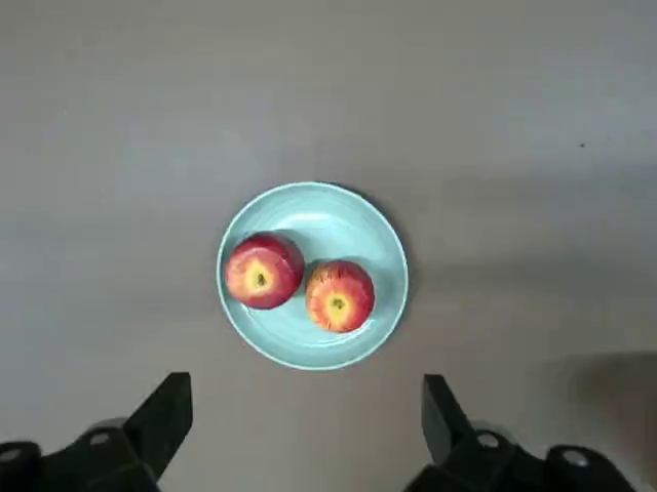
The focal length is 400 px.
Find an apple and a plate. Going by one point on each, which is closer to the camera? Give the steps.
Apple: at (341, 287), depth ~ 36.9 cm
Plate: at (332, 222), depth ~ 41.7 cm
Compare the depths: 36.9 < 41.7
Closer to the camera: apple
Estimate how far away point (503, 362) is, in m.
0.427
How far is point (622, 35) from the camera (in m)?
0.360
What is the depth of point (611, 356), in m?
0.411
